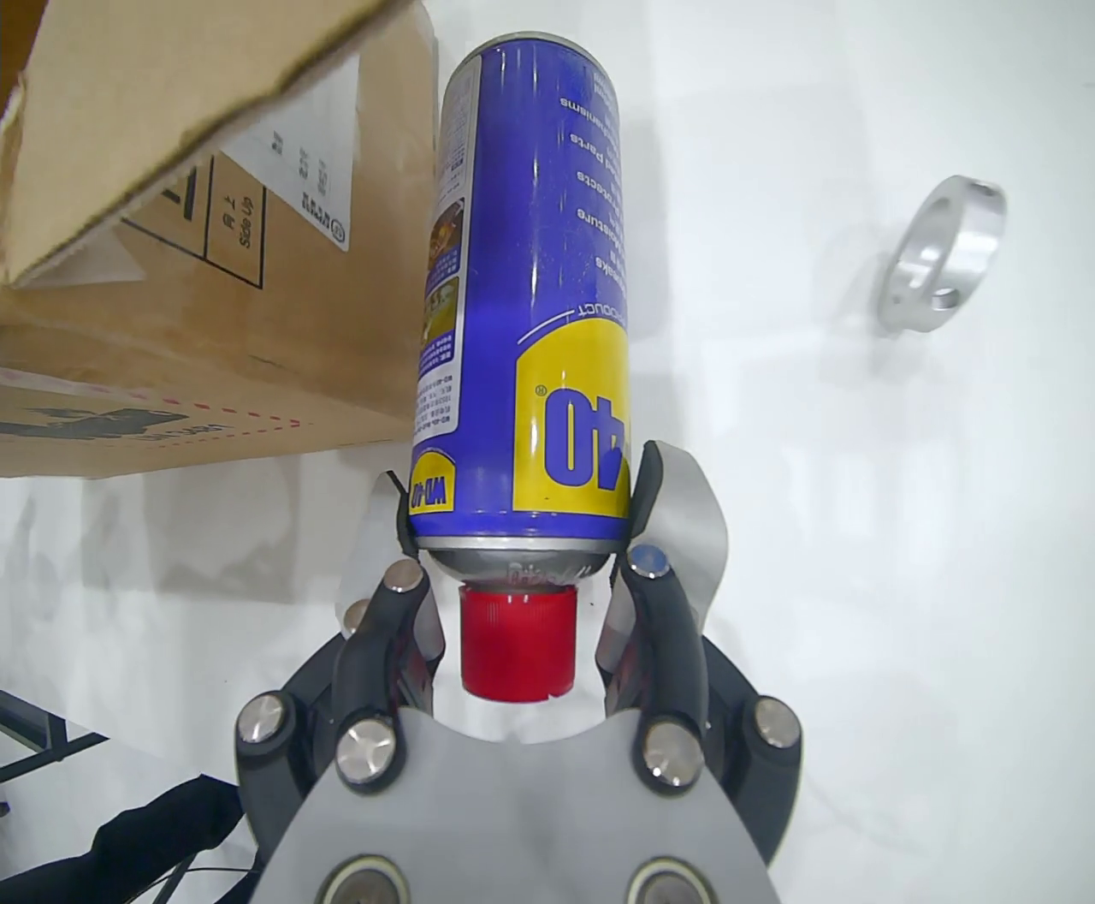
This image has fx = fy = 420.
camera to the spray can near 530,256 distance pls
Approximately 10.1 cm.
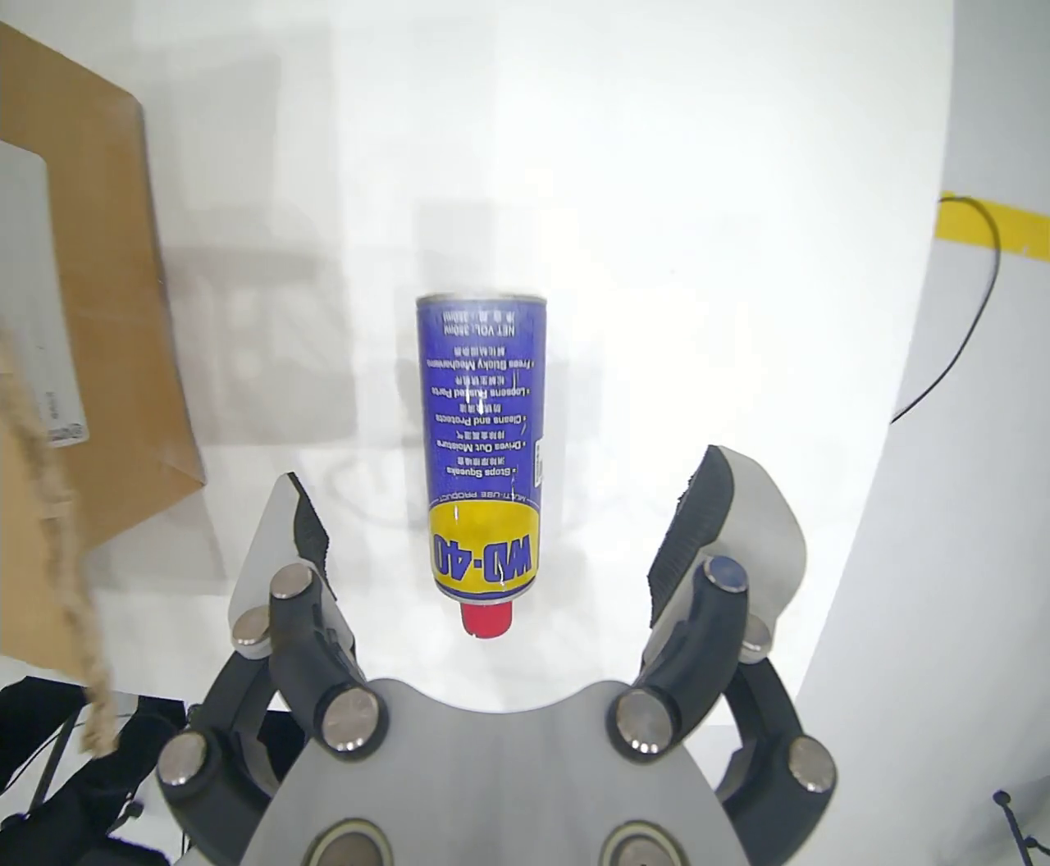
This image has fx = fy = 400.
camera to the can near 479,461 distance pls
Approximately 19.9 cm.
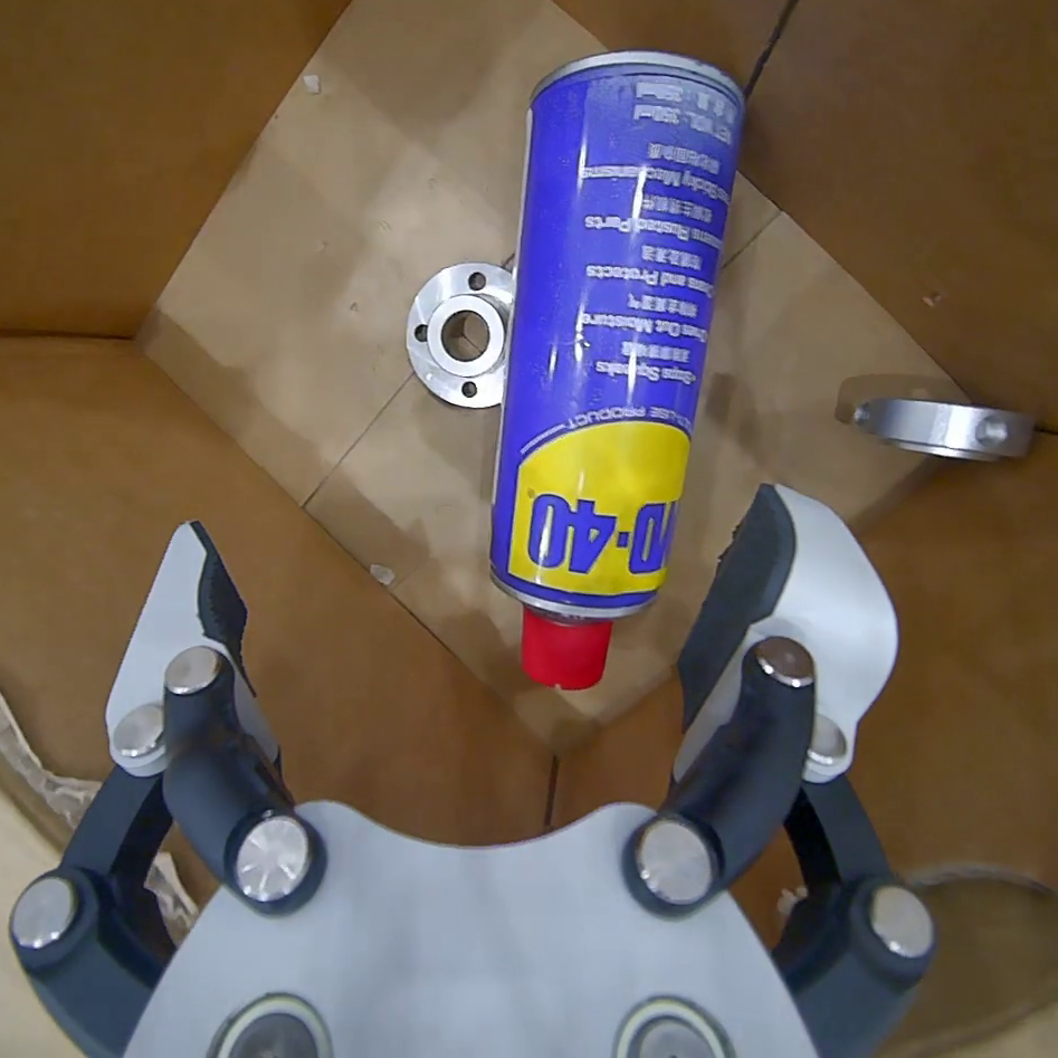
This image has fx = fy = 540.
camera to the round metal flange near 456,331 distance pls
Approximately 22.2 cm.
